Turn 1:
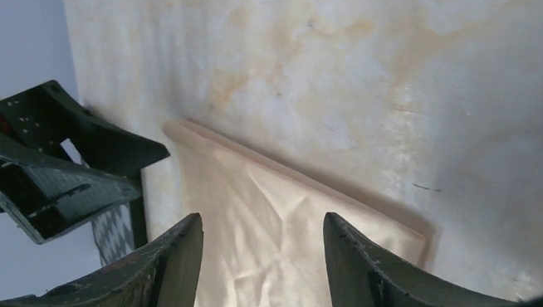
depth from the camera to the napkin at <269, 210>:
9.8 inches
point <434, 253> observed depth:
6.0 inches
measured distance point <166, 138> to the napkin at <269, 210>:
7.2 inches
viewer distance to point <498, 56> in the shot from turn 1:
4.8 inches
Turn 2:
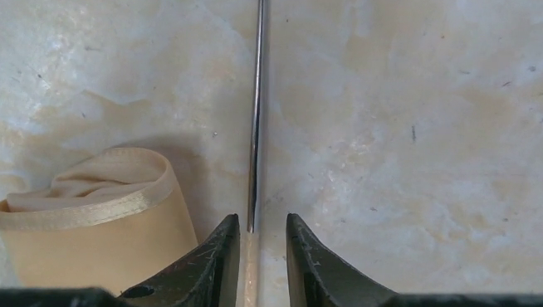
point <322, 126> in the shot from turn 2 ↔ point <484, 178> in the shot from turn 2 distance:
3.2 inches
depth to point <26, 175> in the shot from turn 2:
6.4 inches
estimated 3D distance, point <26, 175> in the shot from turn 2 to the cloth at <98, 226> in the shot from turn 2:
2.5 inches
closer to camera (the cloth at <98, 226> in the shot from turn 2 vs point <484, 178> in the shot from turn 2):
The cloth at <98, 226> in the shot from turn 2
